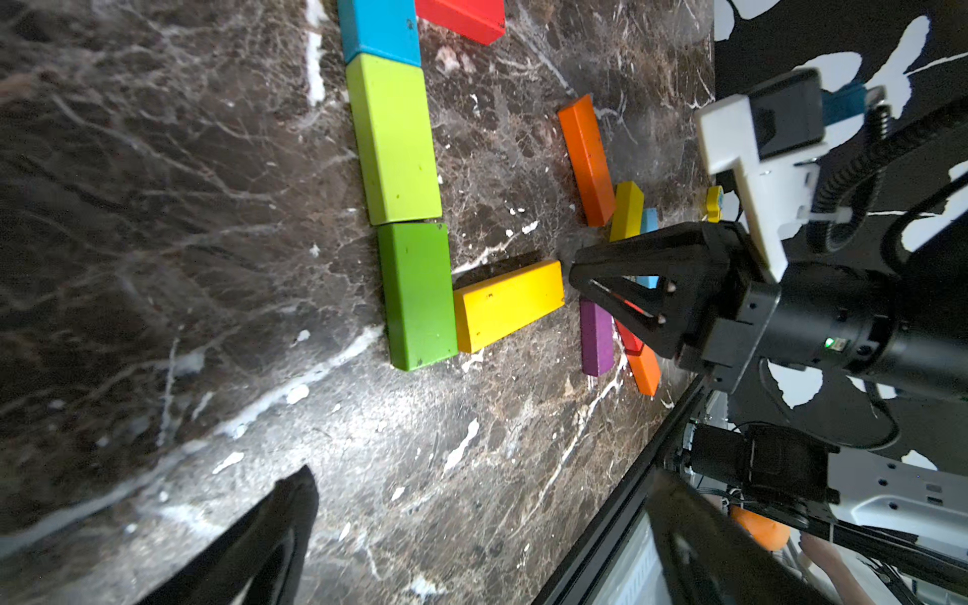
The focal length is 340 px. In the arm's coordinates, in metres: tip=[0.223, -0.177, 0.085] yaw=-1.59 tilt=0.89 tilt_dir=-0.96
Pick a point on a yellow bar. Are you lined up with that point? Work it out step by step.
Yellow bar: pixel (508, 301)
Going straight down, the gripper lands at: (357, 420)
Offset right in the picture ≈ 0.081 m
Offset up in the picture ≈ 0.048 m
Picture right, in the arm's axes = (cos(yaw), sin(yaw)) = (cos(-1.59), sin(-1.59)) = (-0.019, -1.000)
Picture up, in the arm's axes = (-sin(yaw), cos(yaw)) = (1.000, -0.019)
Move = offset right × picture right + offset up × picture up = 0.081 × (-0.019, -1.000) + 0.048 × (1.000, -0.019) = (0.046, -0.082) m
Goal = tip + move = (0.223, -0.177) + (0.046, -0.082) = (0.269, -0.259) m
Length of the move = √(0.046² + (-0.082)²) = 0.094 m
Lined up (within 0.02 m)? 0.094 ≥ 0.02, so no
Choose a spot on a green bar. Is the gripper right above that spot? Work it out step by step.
Green bar: pixel (415, 250)
Going straight down, the gripper lands at: (357, 420)
Offset right in the picture ≈ 0.019 m
Offset up in the picture ≈ 0.069 m
Picture right, in the arm's axes = (cos(yaw), sin(yaw)) = (cos(-1.59), sin(-1.59)) = (-0.019, -1.000)
Picture up, in the arm's axes = (-sin(yaw), cos(yaw)) = (1.000, -0.019)
Move = offset right × picture right + offset up × picture up = 0.019 × (-0.019, -1.000) + 0.069 × (1.000, -0.019) = (0.069, -0.020) m
Goal = tip + move = (0.223, -0.177) + (0.069, -0.020) = (0.292, -0.197) m
Length of the move = √(0.069² + (-0.020)²) = 0.072 m
Lined up (within 0.02 m)? 0.072 ≥ 0.02, so no
